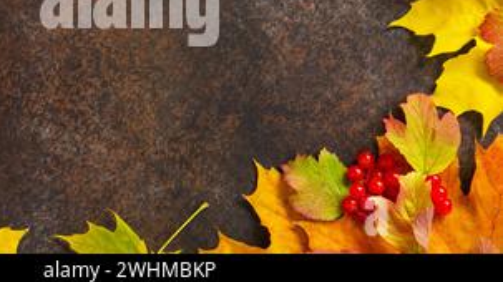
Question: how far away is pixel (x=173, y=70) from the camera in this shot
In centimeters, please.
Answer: 92.2

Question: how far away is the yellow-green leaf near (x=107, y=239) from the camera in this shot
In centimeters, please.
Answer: 91.6

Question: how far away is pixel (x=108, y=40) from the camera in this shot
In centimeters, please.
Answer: 92.1

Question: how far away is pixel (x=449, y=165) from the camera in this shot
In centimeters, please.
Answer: 90.8

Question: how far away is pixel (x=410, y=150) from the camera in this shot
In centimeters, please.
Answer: 90.2

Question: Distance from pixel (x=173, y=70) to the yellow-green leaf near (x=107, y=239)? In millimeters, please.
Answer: 125

